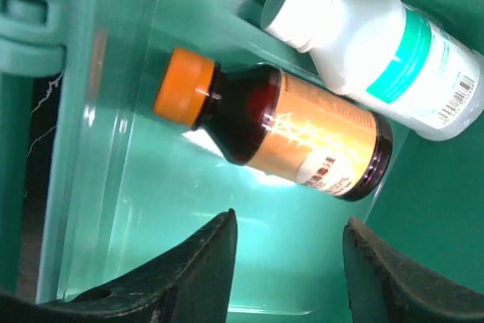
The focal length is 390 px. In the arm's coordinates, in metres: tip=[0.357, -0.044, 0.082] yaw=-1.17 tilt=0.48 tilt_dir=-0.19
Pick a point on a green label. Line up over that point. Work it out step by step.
Green label: at (405, 66)
Spot straight below the gripper: (255, 156)
Offset right in the picture ≈ 0.057 m
Offset up in the picture ≈ 0.051 m
Picture right, in the arm's axes = (cos(yaw), sin(yaw)) = (cos(-1.17), sin(-1.17)) = (0.390, -0.921)
Picture up, in the arm's axes = (-sin(yaw), cos(yaw)) = (0.921, 0.390)
Move = offset right · picture right + offset up · picture up = 0.057 · (0.390, -0.921) + 0.051 · (0.921, 0.390) = (0.069, -0.033) m
New position = tip + move = (0.357, -0.044) + (0.069, -0.033) = (0.426, -0.077) m
Distance to move = √(0.069² + (-0.033)²) = 0.076 m
Lined up before the move (within 0.02 m)? 0.076 ≥ 0.02, so no
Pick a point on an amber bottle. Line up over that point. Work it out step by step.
Amber bottle: at (274, 123)
Spot straight below the gripper: (255, 156)
Offset right in the picture ≈ 0.002 m
Offset up in the picture ≈ 0.032 m
Picture right, in the arm's axes = (cos(yaw), sin(yaw)) = (cos(-1.17), sin(-1.17)) = (0.390, -0.921)
Picture up, in the arm's axes = (-sin(yaw), cos(yaw)) = (0.921, 0.390)
Move = offset right · picture right + offset up · picture up = 0.002 · (0.390, -0.921) + 0.032 · (0.921, 0.390) = (0.030, 0.011) m
New position = tip + move = (0.357, -0.044) + (0.030, 0.011) = (0.387, -0.033) m
Distance to move = √(0.030² + 0.011²) = 0.032 m
Lined up before the move (within 0.02 m)? 0.032 ≥ 0.02, so no
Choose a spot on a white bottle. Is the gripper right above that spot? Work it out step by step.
White bottle: at (381, 55)
Spot straight below the gripper: (255, 156)
Offset right in the picture ≈ 0.046 m
Offset up in the picture ≈ 0.055 m
Picture right, in the arm's axes = (cos(yaw), sin(yaw)) = (cos(-1.17), sin(-1.17)) = (0.390, -0.921)
Picture up, in the arm's axes = (-sin(yaw), cos(yaw)) = (0.921, 0.390)
Move = offset right · picture right + offset up · picture up = 0.046 · (0.390, -0.921) + 0.055 · (0.921, 0.390) = (0.069, -0.021) m
New position = tip + move = (0.357, -0.044) + (0.069, -0.021) = (0.426, -0.065) m
Distance to move = √(0.069² + (-0.021)²) = 0.072 m
Lined up (within 0.02 m)? 0.072 ≥ 0.02, so no
